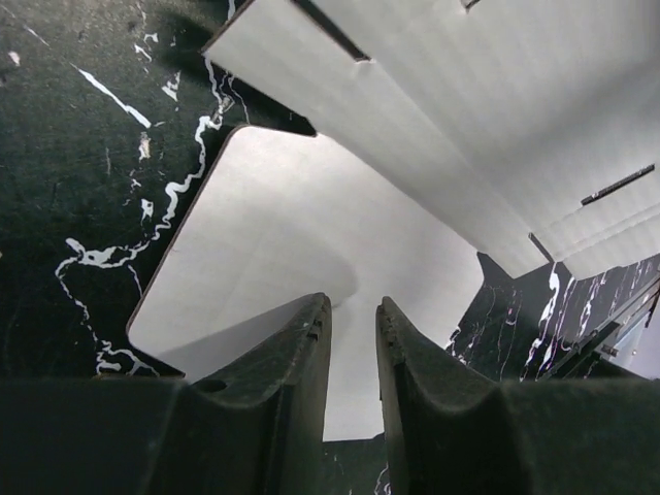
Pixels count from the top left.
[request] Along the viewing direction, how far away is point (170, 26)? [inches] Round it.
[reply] Close to 4 in.
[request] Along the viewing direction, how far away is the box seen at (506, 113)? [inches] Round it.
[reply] Close to 5 in.
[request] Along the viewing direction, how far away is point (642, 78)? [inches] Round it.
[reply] Close to 5 in.
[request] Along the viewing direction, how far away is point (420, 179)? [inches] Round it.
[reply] Close to 6 in.
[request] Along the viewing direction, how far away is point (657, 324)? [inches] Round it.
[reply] Close to 25 in.
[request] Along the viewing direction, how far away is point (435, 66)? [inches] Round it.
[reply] Close to 4 in.
